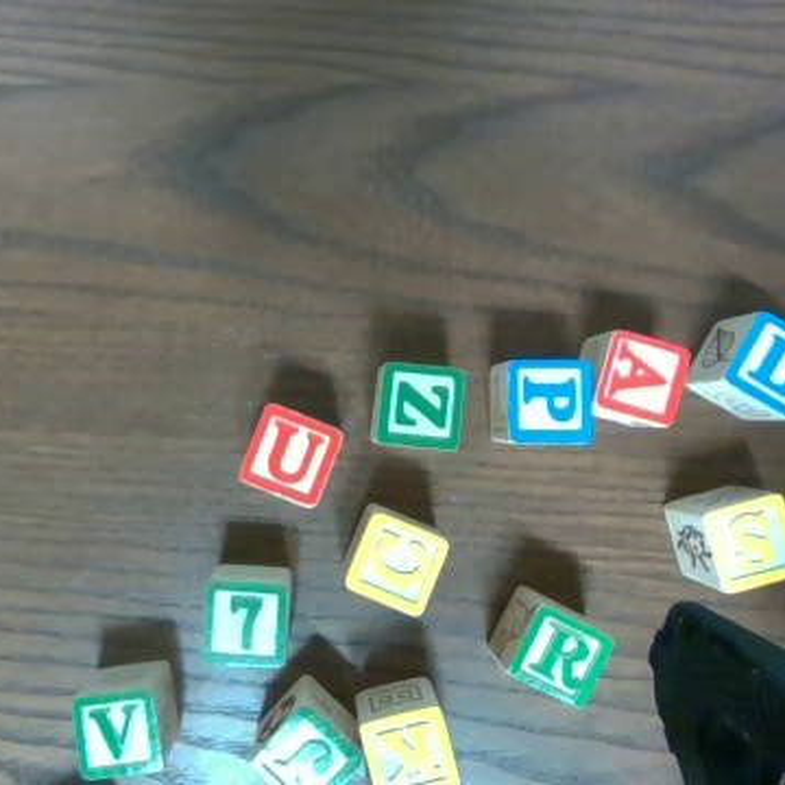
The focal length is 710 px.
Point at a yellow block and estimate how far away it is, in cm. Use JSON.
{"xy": [751, 535], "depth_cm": 25.1}
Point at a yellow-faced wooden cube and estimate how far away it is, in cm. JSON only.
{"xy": [397, 552], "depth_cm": 25.4}
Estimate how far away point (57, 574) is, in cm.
28.7
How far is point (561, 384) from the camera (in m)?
0.254
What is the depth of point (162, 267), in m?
0.291
